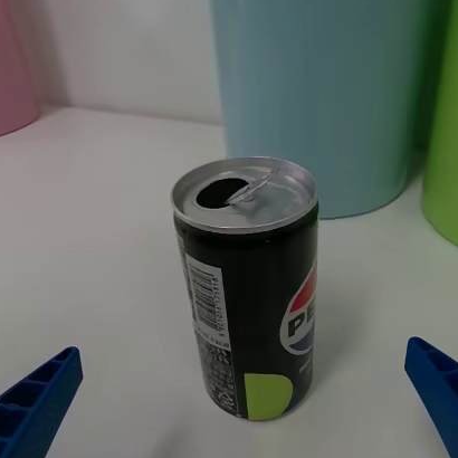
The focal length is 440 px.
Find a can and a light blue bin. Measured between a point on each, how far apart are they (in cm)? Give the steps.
Can: at (250, 289), depth ≈ 14.7 cm
Light blue bin: at (324, 28), depth ≈ 24.6 cm
Offset in the image plane ≈ 14.1 cm
Depth offset = 24.6 - 14.7 = 9.9 cm
Straight-line distance = sqrt(offset in the image plane^2 + depth offset^2) = sqrt(14.1^2 + 9.9^2) = 17.2 cm
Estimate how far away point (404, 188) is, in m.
0.35
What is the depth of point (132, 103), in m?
0.54
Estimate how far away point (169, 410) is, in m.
0.20
